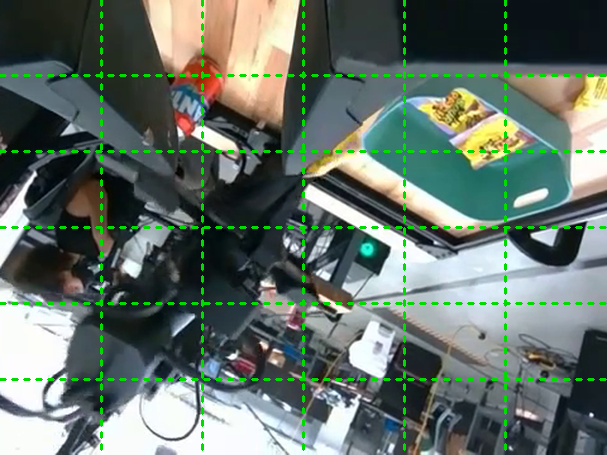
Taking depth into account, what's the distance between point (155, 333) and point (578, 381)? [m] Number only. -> 3.48
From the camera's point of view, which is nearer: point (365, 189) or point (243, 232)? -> point (243, 232)
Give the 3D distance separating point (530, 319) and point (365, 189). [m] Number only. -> 3.23
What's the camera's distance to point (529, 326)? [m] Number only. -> 3.56
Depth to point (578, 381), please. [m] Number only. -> 2.98
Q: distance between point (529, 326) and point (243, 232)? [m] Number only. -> 3.85
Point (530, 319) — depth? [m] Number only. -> 3.42
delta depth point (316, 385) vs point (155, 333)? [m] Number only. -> 4.95
